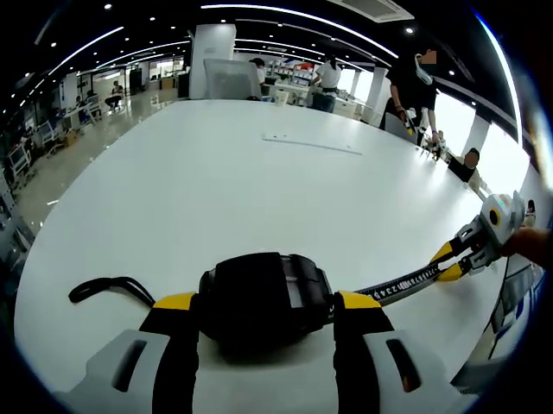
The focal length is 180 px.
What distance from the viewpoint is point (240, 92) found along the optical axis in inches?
40.16

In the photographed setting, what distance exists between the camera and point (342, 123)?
800 millimetres

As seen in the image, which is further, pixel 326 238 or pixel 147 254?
pixel 326 238

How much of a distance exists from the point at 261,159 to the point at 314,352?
33.3cm

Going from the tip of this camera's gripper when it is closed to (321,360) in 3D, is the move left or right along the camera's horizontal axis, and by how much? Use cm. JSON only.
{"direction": "right", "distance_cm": 4.1}

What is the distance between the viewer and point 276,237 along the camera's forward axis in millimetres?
217

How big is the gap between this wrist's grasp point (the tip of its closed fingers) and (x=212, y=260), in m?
0.093

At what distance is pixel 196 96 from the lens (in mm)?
3829

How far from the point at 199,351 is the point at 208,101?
102.9 centimetres

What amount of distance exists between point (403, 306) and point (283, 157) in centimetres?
34.9

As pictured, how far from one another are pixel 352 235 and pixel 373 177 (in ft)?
0.781

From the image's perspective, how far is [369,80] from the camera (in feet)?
13.276

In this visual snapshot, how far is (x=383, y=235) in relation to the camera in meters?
0.246

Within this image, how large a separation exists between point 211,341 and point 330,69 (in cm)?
288.5

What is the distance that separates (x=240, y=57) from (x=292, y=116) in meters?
5.784

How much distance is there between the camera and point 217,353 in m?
0.111

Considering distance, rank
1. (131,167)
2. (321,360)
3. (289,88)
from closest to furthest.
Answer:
1. (321,360)
2. (131,167)
3. (289,88)

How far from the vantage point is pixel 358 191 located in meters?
0.327

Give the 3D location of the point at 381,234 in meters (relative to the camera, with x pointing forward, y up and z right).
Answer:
(0.247, -0.038, 0.170)

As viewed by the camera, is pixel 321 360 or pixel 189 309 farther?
pixel 321 360

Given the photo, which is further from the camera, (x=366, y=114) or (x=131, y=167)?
(x=366, y=114)

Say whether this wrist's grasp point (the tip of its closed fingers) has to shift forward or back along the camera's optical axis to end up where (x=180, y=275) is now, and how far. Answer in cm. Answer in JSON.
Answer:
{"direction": "forward", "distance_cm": 4.4}

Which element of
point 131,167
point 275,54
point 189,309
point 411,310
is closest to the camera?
point 189,309

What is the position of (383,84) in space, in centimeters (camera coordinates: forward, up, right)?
(367.5, 370.1, 326.2)

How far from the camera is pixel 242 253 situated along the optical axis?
0.194 metres

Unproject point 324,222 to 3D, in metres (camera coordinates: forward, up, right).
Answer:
(0.249, -0.017, 0.073)

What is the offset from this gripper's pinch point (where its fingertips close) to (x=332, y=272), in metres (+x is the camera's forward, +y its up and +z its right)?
(0.075, -0.012, 0.064)
